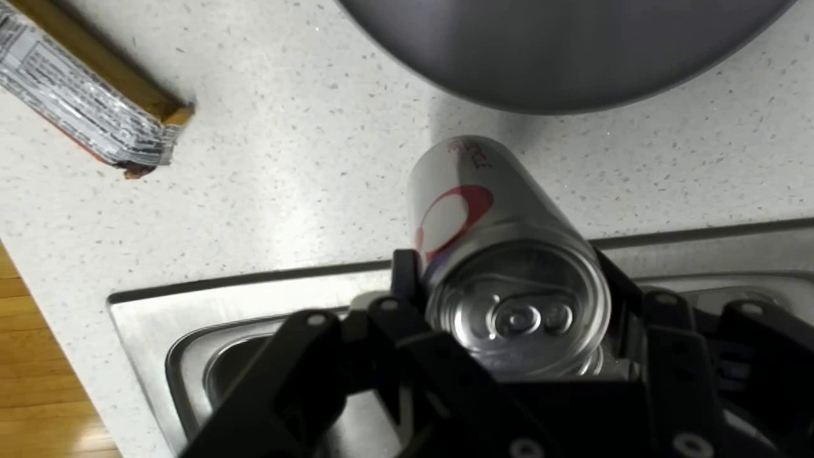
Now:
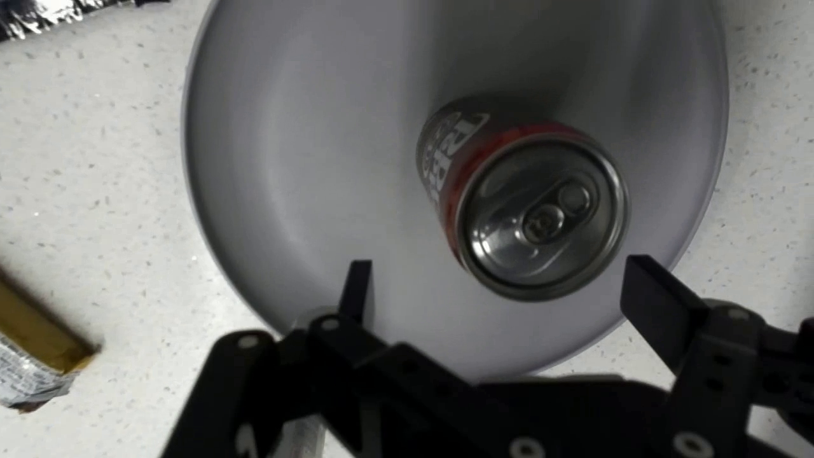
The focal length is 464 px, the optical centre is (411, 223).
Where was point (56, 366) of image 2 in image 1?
[153, 112]
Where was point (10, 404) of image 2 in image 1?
[114, 162]
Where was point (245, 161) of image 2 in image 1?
out of view
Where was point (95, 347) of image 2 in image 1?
[188, 105]
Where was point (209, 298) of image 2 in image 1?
[300, 28]
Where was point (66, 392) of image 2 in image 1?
[167, 162]
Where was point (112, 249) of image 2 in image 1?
out of view
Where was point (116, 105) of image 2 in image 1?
out of view
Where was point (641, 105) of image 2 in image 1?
out of view
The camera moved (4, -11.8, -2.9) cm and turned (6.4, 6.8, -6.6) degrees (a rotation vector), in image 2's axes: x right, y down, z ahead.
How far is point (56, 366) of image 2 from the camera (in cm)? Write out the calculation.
In image 1: (153, 112)
Lens distortion: small
With the camera's turn undone = (153, 112) rotated by (-6.4, -6.8, 6.6) degrees = (96, 126)
Parallax in y = 126 - 366 = -240 px
Pixels from centre = 126 - 223 = -97 px
Depth = (focal length * move down - pixels from centre * move ahead) / parallax = (464 * (-11.8) - (-97) * (-2.9)) / (-240) = (-5475.2 - 281.3) / (-240) = -5756.5 / (-240) = 24.0 cm
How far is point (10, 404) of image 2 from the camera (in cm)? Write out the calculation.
In image 1: (114, 162)
Lens distortion: small
With the camera's turn undone = (114, 162) rotated by (-6.4, -6.8, 6.6) degrees = (41, 172)
Parallax in y = 172 - 404 = -232 px
Pixels from centre = 172 - 223 = -51 px
Depth = (focal length * move down - pixels from centre * move ahead) / parallax = (464 * (-11.8) - (-51) * (-2.9)) / (-232) = (-5475.2 - 147.9) / (-232) = -5623.1 / (-232) = 24.2 cm
